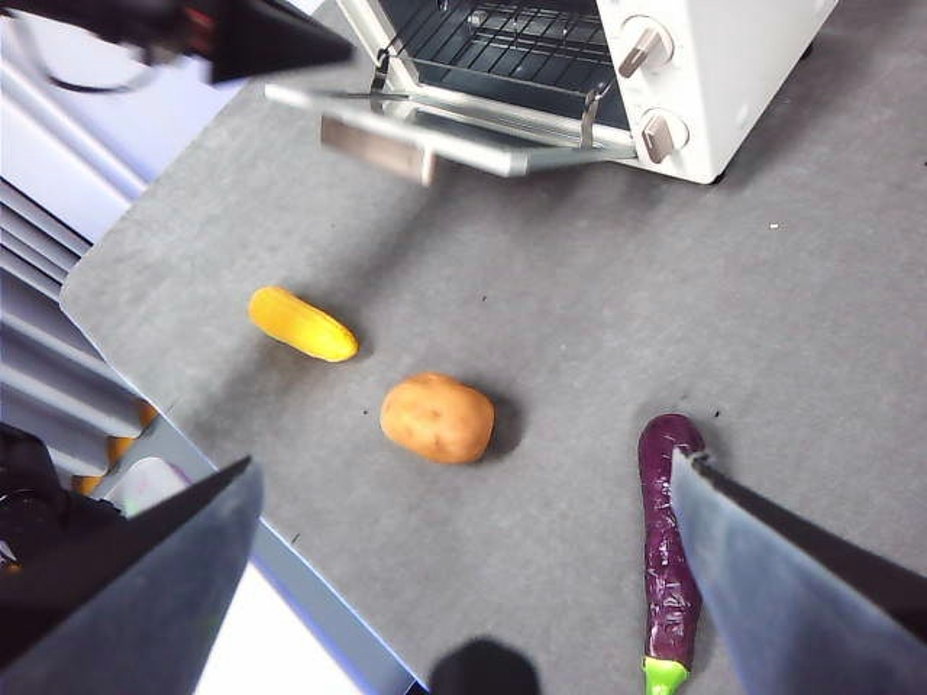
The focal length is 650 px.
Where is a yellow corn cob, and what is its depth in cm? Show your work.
Pixel: (301, 322)
Edges: (293, 348), (313, 306)
Size in the image = sqrt((313 - 293)**2 + (348 - 306)**2) = 47 px
Actual size ~ 4.1 cm
Distance = focal length * actual size / size in the image = 650 * 4.1 / 47 = 56.7 cm
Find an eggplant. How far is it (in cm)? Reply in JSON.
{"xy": [669, 558], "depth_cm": 37.0}
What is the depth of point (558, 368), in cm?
49.8
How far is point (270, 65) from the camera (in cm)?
41.0
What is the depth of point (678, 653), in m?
0.356
